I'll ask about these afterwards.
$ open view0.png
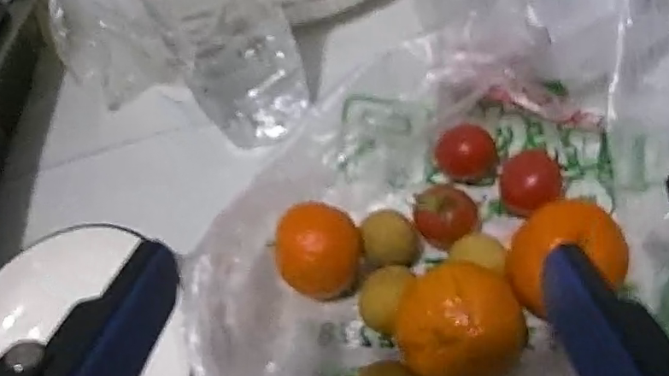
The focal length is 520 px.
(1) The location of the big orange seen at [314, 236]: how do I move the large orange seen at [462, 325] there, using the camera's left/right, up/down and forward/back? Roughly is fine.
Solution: Left 2 in, up 1 in, forward 2 in
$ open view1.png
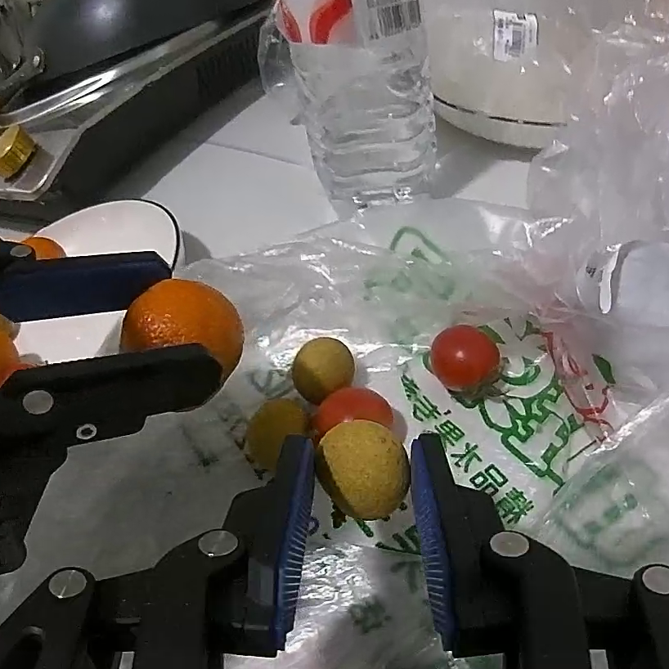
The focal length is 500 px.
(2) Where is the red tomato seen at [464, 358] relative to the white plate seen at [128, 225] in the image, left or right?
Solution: Right
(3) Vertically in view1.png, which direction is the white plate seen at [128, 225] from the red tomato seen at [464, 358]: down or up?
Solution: Up
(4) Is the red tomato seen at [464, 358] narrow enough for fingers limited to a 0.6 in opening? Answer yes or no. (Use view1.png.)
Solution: No
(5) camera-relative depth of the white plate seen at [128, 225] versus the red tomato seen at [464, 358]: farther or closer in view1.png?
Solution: Farther
